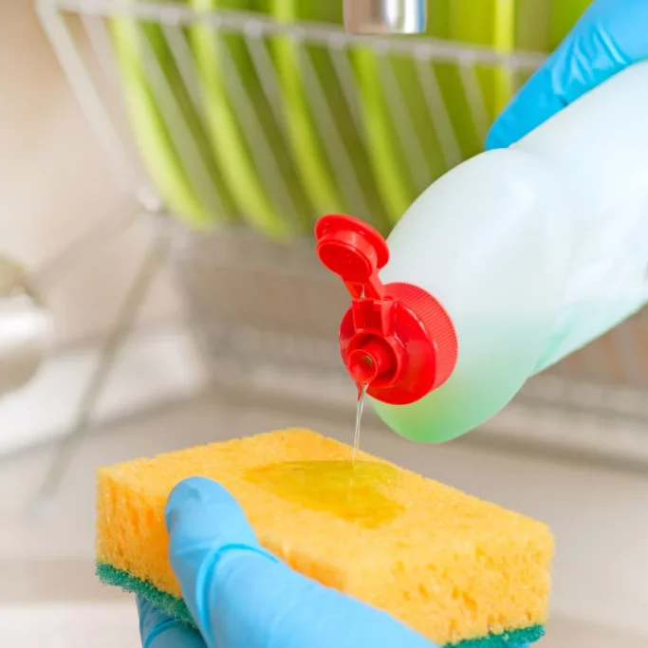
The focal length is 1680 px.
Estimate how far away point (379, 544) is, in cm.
47.4
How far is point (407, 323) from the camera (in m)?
0.451
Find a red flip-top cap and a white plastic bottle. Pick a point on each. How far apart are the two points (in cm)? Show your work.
Red flip-top cap: at (384, 317), depth ≈ 44.8 cm
White plastic bottle: at (530, 245), depth ≈ 49.1 cm
Gap across the image ≈ 4.6 cm
Depth gap = 49.1 - 44.8 = 4.3 cm
Distance = sqrt(gap across the image^2 + depth gap^2) = sqrt(4.6^2 + 4.3^2) = 6.3 cm
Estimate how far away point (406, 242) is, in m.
0.477
